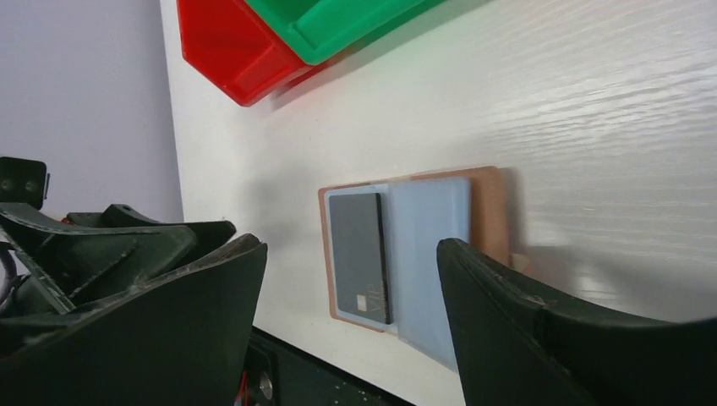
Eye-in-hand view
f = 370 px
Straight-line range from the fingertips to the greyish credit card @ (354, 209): 10.0 cm.
